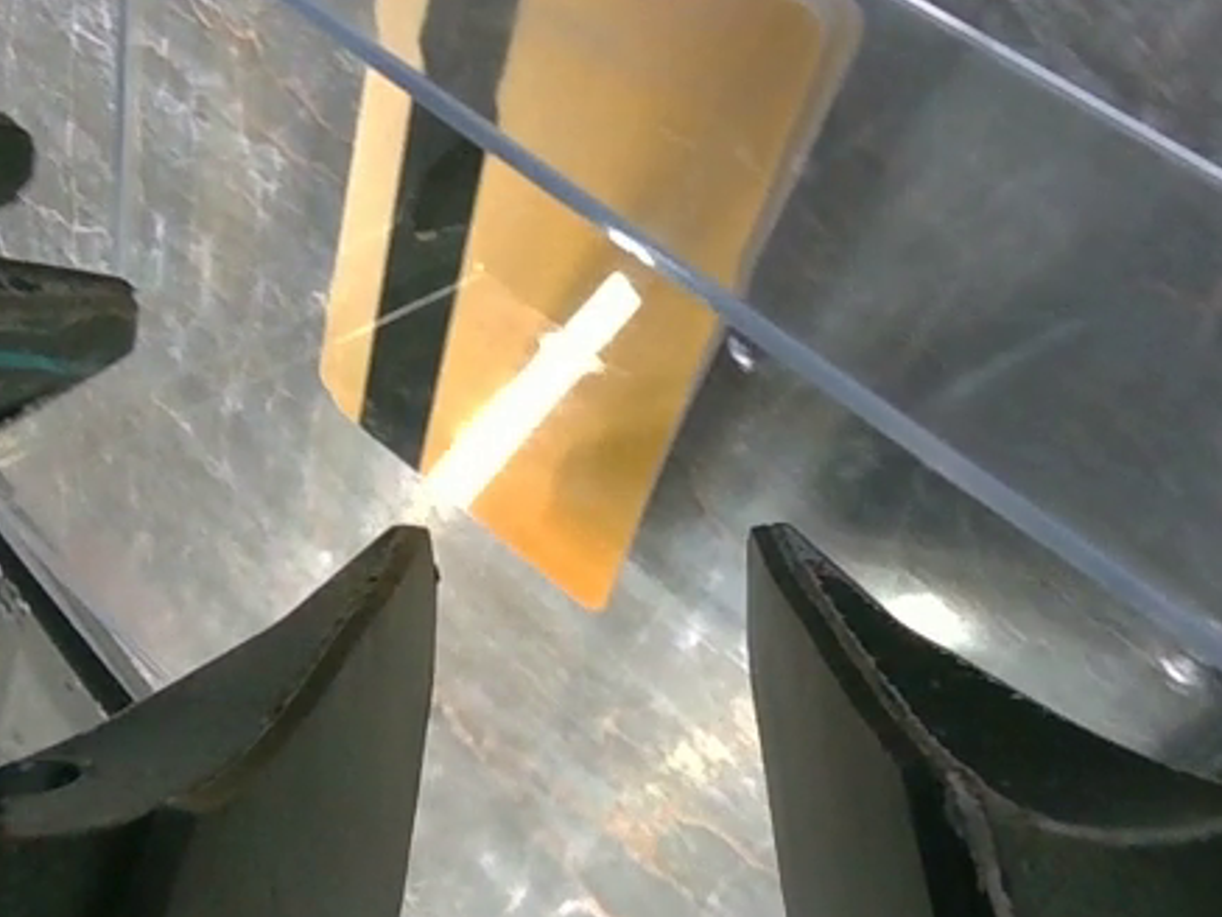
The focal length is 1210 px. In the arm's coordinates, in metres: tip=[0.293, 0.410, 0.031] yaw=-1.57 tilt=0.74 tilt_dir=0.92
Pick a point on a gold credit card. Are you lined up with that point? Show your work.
Gold credit card: at (585, 6)
Going straight down, the gripper lands at: (691, 474)
Offset right in the image ~ -0.016 m
Offset up in the image ~ 0.060 m
Image right, in the arm's axes = (cos(yaw), sin(yaw)) = (cos(-1.57), sin(-1.57)) = (0.001, -1.000)
Image up, in the arm's axes = (-sin(yaw), cos(yaw)) = (1.000, 0.001)
Move = offset right * image right + offset up * image up = -0.016 * (0.001, -1.000) + 0.060 * (1.000, 0.001) = (0.060, 0.016) m
New position = tip + move = (0.293, 0.410) + (0.060, 0.016) = (0.353, 0.426) m
Length of the move = sqrt(0.060**2 + 0.016**2) = 0.062 m
Lined up (within 0.02 m)? 0.062 >= 0.02, so no
